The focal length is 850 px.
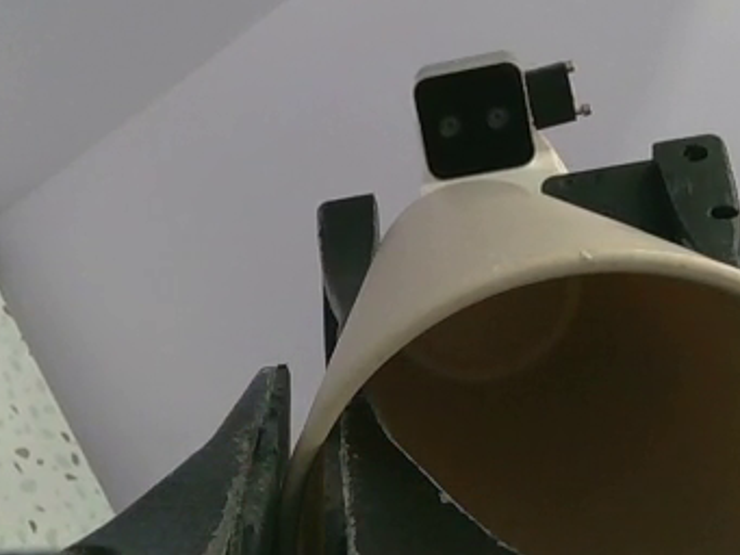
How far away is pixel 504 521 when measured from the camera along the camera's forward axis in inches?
6.93

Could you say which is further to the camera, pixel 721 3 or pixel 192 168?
pixel 192 168

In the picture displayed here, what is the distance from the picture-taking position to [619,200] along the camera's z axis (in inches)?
11.34

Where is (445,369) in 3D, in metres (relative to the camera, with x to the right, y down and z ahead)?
(0.020, 0.024, 0.222)

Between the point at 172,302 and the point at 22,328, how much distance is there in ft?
0.626

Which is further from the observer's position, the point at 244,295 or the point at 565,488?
the point at 244,295

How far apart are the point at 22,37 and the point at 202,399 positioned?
419 mm

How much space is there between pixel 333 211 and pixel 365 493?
21.3 cm

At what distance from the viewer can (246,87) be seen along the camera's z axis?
3.192 feet

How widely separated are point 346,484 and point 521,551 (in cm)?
8.7

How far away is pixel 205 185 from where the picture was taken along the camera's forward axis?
0.970 metres

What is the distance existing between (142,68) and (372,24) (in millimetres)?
262

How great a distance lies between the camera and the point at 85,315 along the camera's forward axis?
3.222 feet

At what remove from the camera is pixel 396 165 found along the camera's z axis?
3.040ft

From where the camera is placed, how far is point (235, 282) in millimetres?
950

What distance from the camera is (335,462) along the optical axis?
0.333 ft

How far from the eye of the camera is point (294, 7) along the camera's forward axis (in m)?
0.972

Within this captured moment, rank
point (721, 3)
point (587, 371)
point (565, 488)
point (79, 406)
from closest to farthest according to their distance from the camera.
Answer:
point (565, 488) → point (587, 371) → point (721, 3) → point (79, 406)

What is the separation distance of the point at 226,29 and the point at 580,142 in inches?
16.36

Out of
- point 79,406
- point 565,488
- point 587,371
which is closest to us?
point 565,488

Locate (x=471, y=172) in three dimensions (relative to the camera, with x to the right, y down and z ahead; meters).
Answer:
(0.039, -0.041, 0.325)

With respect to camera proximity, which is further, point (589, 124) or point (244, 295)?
point (244, 295)

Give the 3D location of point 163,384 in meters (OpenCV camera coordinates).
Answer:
(-0.231, 0.120, 0.953)
